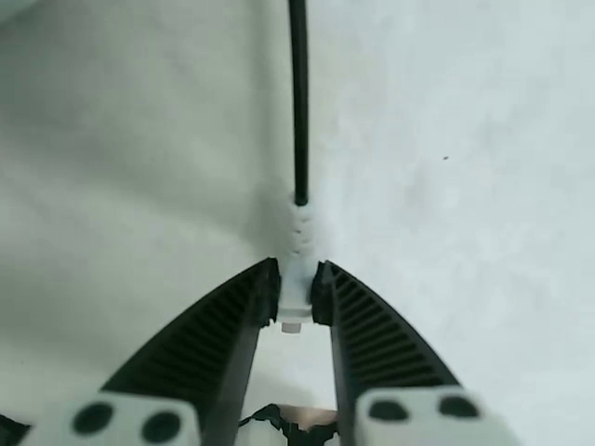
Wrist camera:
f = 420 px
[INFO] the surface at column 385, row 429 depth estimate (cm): 7
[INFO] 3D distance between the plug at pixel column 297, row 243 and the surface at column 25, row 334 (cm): 13
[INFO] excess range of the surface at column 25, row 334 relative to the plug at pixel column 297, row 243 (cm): 5
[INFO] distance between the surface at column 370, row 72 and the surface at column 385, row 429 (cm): 7
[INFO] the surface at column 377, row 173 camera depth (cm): 11
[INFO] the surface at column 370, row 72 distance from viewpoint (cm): 10
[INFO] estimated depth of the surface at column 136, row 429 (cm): 7
